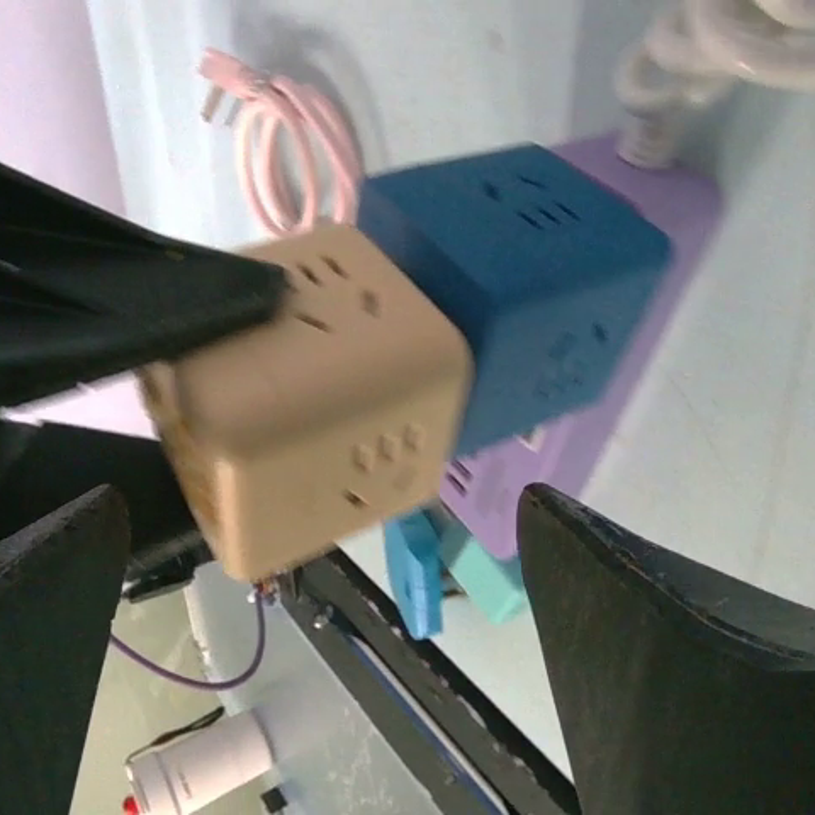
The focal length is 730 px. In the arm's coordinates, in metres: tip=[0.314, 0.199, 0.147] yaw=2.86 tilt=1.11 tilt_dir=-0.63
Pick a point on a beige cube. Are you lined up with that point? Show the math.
Beige cube: at (304, 411)
Where the gripper would land if lowered straight down: (319, 496)
Gap right in the picture ≈ 0.002 m
Gap up in the picture ≈ 0.022 m
Picture right, in the arm's axes = (cos(yaw), sin(yaw)) = (cos(2.86), sin(2.86)) = (-0.961, 0.278)
Picture up, in the arm's axes = (-sin(yaw), cos(yaw)) = (-0.278, -0.961)
Move = gap right * picture right + gap up * picture up = 0.002 * (-0.961, 0.278) + 0.022 * (-0.278, -0.961) = (-0.008, -0.021) m
Goal = tip + move = (0.314, 0.199) + (-0.008, -0.021) = (0.306, 0.178) m
Distance to move = sqrt((-0.008)^2 + (-0.021)^2) = 0.022 m
Lined up (within 0.02 m)? 0.022 >= 0.02, so no
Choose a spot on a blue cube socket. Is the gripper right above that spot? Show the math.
Blue cube socket: at (530, 253)
Where the gripper would land if lowered straight down: (319, 496)
Gap right in the picture ≈ -0.018 m (measured parallel to the ground, though from here the point appears right of the landing spot)
Gap up in the picture ≈ 0.033 m
Picture right, in the arm's axes = (cos(yaw), sin(yaw)) = (cos(2.86), sin(2.86)) = (-0.961, 0.278)
Picture up, in the arm's axes = (-sin(yaw), cos(yaw)) = (-0.278, -0.961)
Move = gap right * picture right + gap up * picture up = -0.018 * (-0.961, 0.278) + 0.033 * (-0.278, -0.961) = (0.008, -0.037) m
Goal = tip + move = (0.314, 0.199) + (0.008, -0.037) = (0.322, 0.162) m
Distance to move = sqrt(0.008^2 + (-0.037)^2) = 0.038 m
Lined up (within 0.02 m)? 0.038 >= 0.02, so no
